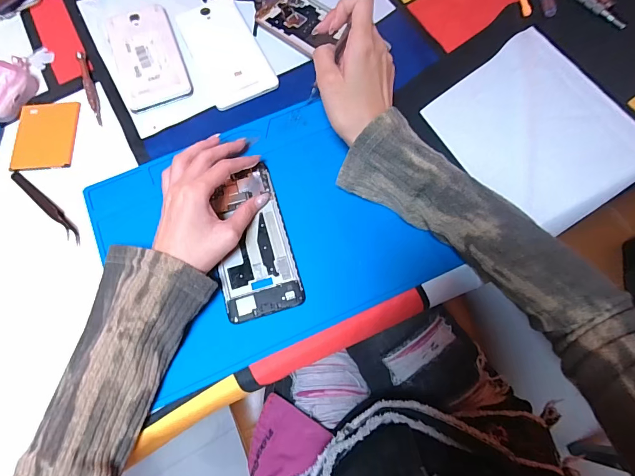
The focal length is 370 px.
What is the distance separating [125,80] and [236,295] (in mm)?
275

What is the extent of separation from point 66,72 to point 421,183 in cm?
42.4

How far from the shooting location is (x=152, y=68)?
0.411m

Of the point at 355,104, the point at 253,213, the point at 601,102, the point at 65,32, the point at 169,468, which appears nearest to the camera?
the point at 355,104

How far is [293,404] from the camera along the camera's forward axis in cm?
48.6

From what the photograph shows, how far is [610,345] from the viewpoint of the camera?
10.93 inches

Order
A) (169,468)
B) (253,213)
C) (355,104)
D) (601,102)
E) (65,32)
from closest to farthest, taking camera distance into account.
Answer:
(355,104)
(253,213)
(601,102)
(65,32)
(169,468)

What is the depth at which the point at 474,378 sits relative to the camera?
0.463 meters

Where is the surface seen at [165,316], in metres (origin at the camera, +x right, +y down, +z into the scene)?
(-0.124, 0.063, 0.300)

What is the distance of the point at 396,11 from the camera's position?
448 millimetres

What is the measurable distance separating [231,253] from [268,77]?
0.205m

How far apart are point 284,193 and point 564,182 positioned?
28.0cm

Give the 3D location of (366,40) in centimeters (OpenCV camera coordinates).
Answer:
(4.0, -16.3, 30.3)

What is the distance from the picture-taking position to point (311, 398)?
483 mm

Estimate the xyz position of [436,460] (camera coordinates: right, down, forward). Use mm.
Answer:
(118, 223, 381)

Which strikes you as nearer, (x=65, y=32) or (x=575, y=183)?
(x=575, y=183)

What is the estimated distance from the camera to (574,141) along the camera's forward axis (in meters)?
0.382

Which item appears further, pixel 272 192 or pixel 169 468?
pixel 169 468

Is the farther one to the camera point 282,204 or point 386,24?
point 386,24

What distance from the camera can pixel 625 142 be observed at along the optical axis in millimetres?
381

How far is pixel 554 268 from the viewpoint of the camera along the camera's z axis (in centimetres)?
30.5

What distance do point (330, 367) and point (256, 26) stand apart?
0.442 meters

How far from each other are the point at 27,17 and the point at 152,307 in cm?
44.1
